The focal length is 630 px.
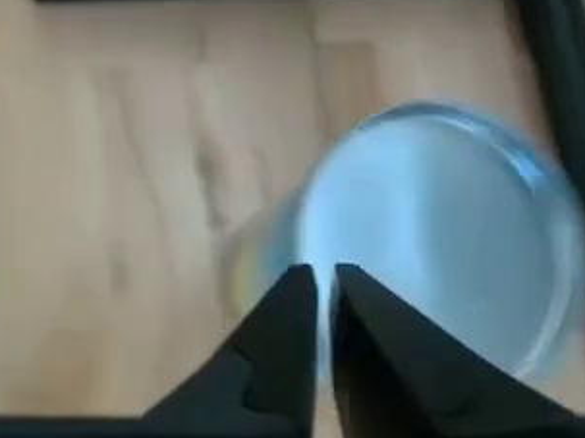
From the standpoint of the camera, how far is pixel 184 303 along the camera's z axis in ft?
0.696

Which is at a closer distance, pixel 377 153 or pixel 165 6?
pixel 377 153

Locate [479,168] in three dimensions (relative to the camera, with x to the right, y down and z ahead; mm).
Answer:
(42, -11, 142)

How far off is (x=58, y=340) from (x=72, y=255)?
0.028m

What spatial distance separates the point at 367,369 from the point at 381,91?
18.3 centimetres

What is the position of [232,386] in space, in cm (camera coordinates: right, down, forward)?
(-0.6, 1.7, 6.4)

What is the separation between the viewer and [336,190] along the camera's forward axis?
0.436 ft

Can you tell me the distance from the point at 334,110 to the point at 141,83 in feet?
0.240

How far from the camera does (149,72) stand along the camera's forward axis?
0.733ft

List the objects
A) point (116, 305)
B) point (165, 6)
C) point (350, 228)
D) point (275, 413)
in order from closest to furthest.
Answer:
1. point (275, 413)
2. point (350, 228)
3. point (116, 305)
4. point (165, 6)

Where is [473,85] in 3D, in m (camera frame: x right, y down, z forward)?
(0.074, -0.055, 0.256)

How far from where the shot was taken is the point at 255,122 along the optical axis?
0.755 ft

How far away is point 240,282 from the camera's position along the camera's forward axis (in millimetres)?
219

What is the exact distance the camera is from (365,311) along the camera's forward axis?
0.083m

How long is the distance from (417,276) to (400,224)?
1.2cm

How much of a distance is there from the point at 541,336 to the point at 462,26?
0.163 metres

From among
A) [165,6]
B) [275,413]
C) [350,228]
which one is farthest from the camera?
[165,6]

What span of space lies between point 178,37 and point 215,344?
0.113m

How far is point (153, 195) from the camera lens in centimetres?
21.6

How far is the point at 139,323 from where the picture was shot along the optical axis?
207 mm

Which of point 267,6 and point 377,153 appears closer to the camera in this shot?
point 377,153

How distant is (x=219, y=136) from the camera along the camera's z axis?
226 millimetres

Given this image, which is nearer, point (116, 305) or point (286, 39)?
point (116, 305)
